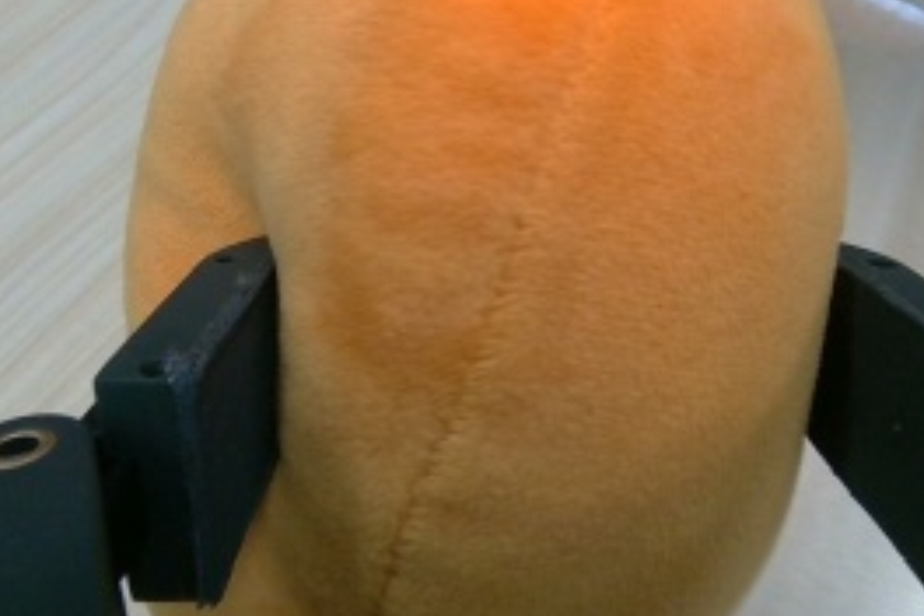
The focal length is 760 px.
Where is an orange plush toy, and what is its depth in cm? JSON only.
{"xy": [498, 99], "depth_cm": 6.6}
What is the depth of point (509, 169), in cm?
6.5
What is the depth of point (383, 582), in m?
0.069
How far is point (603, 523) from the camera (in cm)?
6.5
